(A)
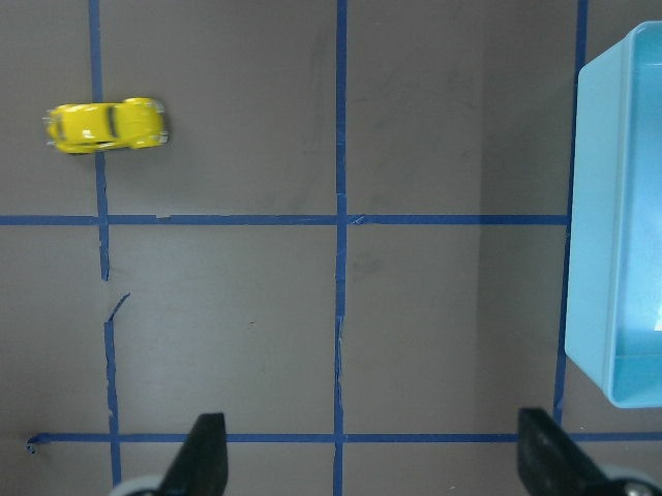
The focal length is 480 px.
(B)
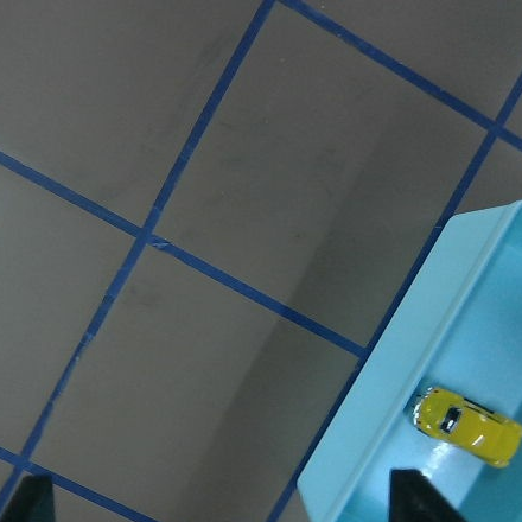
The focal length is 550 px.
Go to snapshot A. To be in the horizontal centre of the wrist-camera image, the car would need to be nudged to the right.
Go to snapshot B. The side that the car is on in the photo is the right.
